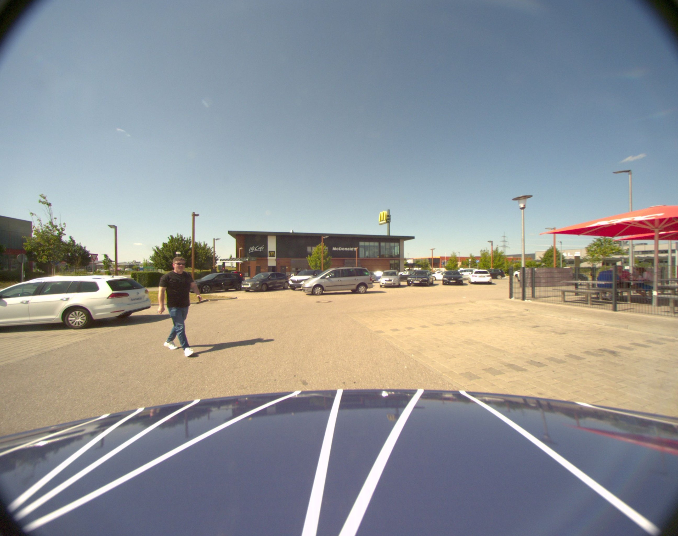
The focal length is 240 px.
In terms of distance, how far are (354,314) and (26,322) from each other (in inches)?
362

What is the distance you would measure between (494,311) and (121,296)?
11.9 meters

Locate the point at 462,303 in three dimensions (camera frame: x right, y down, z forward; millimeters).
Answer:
(5277, 1403, 10299)

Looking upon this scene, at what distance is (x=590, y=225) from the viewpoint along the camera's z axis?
26.6ft

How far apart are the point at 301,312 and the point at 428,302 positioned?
586 centimetres

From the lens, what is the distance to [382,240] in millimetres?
56509

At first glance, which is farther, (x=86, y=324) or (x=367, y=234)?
(x=367, y=234)

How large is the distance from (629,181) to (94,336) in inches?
850

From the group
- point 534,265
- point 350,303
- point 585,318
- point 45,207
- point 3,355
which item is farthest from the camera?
point 534,265

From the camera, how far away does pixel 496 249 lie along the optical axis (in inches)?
1502

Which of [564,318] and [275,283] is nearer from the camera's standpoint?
[564,318]

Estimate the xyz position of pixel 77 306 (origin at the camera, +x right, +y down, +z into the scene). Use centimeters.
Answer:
(-732, 101, 663)

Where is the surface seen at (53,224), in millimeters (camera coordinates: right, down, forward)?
(-17100, -2722, 14204)

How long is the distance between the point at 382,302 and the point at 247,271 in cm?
4288

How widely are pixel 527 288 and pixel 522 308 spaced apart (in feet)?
8.25

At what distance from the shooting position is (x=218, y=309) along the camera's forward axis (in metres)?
10.4

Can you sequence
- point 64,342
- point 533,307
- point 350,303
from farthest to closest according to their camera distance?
1. point 350,303
2. point 533,307
3. point 64,342

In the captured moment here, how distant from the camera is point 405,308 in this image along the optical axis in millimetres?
9147

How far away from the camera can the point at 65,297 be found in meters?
6.73

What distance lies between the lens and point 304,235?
50.0 meters

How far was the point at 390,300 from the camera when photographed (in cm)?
1193

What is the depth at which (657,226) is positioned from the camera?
736 cm
